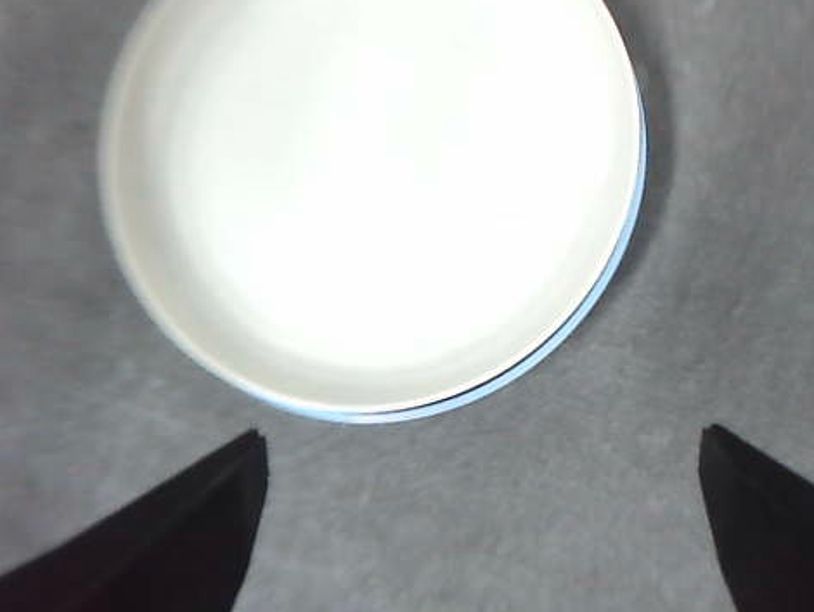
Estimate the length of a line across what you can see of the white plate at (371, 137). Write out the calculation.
Real size ≈ 21.7 cm
Edges: (101, 151), (643, 151)
Apparent size = 643 - 101 = 542 px
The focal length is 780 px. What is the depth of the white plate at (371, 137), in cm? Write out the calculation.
Distance = focal length · real size / apparent size = 780 · 21.7 / 542 = 31.2 cm
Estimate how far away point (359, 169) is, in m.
0.324
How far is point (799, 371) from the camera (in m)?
0.281
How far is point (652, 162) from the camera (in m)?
0.309
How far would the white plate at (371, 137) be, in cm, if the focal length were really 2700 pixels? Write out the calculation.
Distance = focal length · real size / apparent size = 2700 · 21.7 / 542 = 108.1 cm
